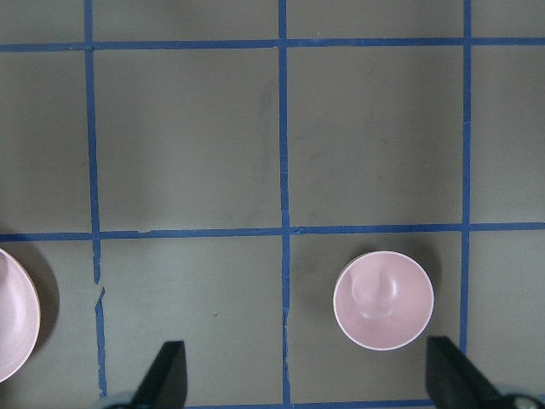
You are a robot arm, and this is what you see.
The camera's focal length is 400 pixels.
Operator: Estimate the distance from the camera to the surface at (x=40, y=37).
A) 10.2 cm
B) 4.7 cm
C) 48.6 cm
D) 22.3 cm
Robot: C
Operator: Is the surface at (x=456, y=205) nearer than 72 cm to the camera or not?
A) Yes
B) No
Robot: A
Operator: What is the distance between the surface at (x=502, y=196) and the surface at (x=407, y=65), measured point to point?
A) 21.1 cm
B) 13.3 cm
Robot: A
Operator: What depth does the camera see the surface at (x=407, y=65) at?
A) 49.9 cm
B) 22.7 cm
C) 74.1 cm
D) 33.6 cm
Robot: A
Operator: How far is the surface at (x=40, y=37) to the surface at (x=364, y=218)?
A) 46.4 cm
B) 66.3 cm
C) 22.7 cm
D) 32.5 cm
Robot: A
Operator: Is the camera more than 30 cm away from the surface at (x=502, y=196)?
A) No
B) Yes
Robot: B
